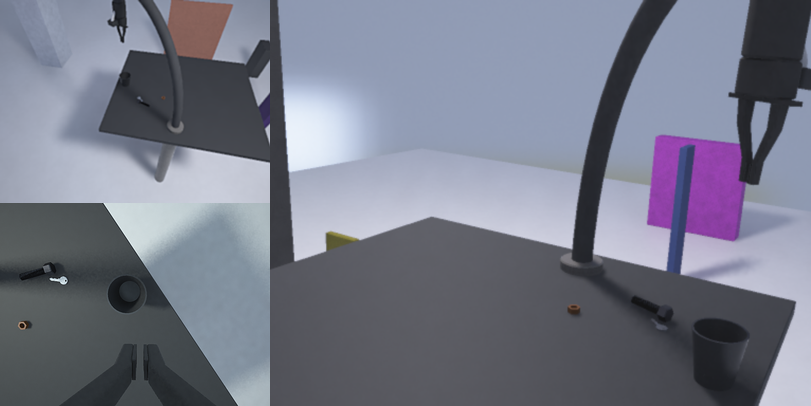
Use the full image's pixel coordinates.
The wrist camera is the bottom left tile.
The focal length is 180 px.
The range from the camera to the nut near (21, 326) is 43.3 centimetres.
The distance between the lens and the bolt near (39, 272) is 39.5 centimetres.
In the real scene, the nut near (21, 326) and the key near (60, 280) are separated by 15.5 centimetres, point to point.
